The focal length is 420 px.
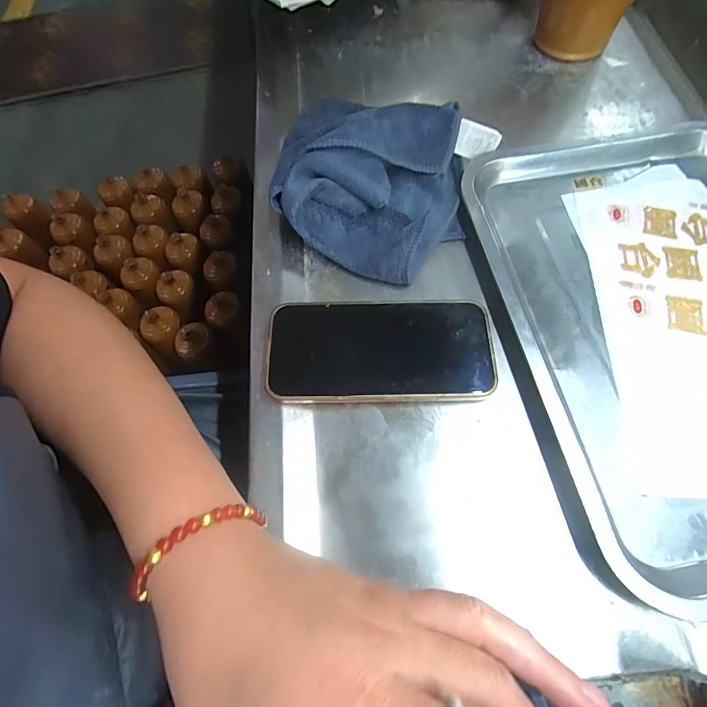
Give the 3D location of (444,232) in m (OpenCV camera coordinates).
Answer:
(0.076, -0.100, 0.349)

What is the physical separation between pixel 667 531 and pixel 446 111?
35.1 centimetres

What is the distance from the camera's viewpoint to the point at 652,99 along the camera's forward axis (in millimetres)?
428

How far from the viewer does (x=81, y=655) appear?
16.0 centimetres

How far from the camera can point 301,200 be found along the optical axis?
0.332 m

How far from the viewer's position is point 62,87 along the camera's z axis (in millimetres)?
1751

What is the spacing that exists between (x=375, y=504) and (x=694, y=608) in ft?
0.582

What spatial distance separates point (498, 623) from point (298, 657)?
0.252ft

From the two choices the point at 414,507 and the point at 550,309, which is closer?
the point at 414,507

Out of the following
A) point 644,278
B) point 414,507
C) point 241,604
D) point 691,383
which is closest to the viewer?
point 241,604

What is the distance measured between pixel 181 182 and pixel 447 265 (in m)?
0.929

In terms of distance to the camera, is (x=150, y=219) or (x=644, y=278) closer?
(x=644, y=278)

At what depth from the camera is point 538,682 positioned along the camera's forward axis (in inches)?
6.02

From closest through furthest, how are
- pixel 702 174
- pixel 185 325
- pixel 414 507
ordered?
pixel 414 507
pixel 702 174
pixel 185 325

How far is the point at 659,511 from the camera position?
10.18 inches

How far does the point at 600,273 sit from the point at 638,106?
22.7 centimetres

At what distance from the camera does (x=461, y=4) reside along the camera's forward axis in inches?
20.75

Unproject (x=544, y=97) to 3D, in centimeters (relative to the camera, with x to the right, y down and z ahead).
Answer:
(19.8, -26.6, 43.7)

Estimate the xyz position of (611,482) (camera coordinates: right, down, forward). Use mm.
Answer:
(164, 82, 268)

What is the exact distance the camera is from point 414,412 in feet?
0.958

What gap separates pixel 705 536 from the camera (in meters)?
0.251

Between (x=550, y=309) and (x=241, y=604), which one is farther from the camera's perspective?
(x=550, y=309)

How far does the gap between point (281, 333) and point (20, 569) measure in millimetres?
195
